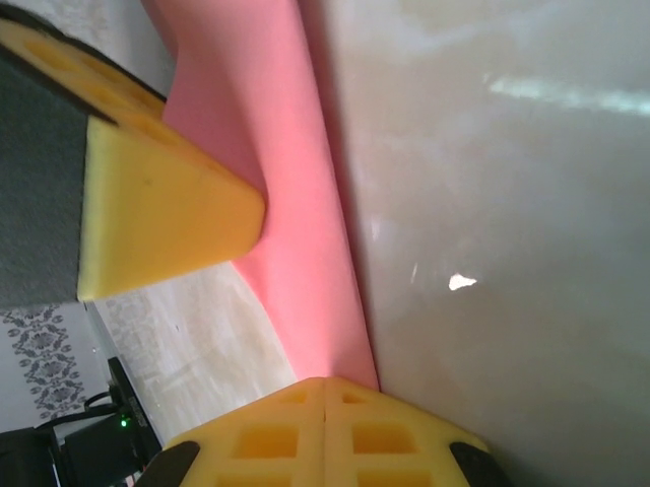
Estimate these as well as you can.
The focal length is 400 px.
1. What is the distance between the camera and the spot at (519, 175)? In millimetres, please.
Approx. 49 millimetres.
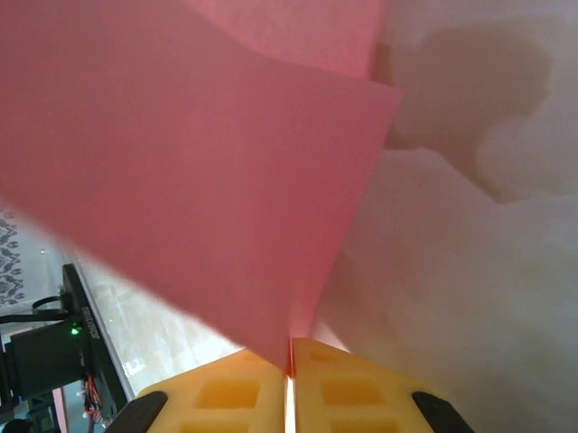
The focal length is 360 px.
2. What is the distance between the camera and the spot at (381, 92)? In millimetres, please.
Approx. 78 millimetres.
